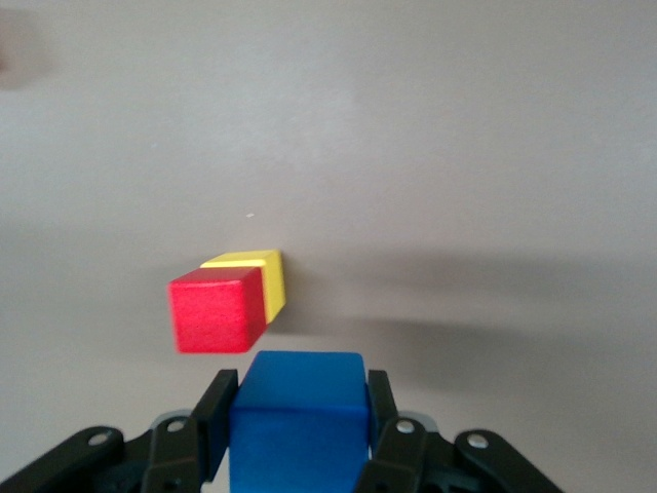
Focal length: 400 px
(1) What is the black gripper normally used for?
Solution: It is used for grasping and moving objects.
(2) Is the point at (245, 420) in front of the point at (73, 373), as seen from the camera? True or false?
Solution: true
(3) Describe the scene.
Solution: A black gripper at the bottom of the view has a blue block between its fingers. Ahead of it, a red block and a yellow block sit close together on a plain grey surface. Soft shadows stretch to the right of the blocks.
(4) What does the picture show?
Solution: It shows a black gripper with a blue block between its fingers, near a red block and a yellow block on a grey surface.
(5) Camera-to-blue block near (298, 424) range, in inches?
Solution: 5.3 inches
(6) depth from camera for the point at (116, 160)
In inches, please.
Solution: 13.5 inches
